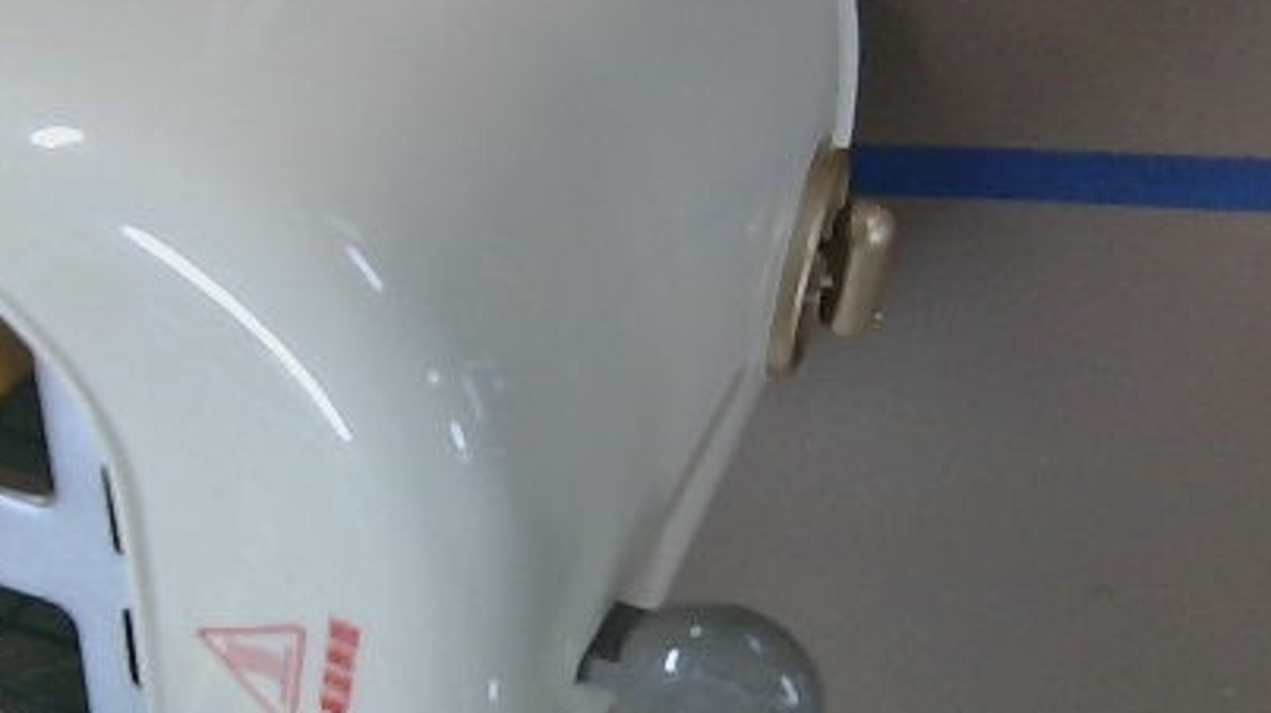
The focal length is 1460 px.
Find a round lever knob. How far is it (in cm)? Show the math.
Location: (717, 689)
Edge pixels: (613, 694), (821, 694)
Size in pixels = 821 - 613 = 208 px
Real size ≈ 2.3 cm
Distance = focal length * real size / size in pixels = 1460 * 2.3 / 208 = 16.1 cm
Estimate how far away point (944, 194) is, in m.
0.272
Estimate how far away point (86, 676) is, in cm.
18.6
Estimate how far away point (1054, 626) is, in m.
0.318
